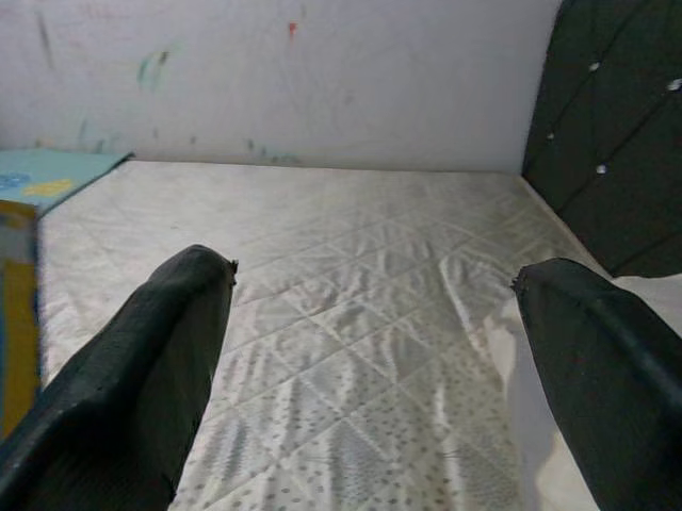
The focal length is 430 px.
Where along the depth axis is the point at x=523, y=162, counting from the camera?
1.297 m
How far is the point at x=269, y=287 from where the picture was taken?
0.806 m
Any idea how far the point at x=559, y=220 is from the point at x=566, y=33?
0.461 m
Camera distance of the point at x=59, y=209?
1.091 m
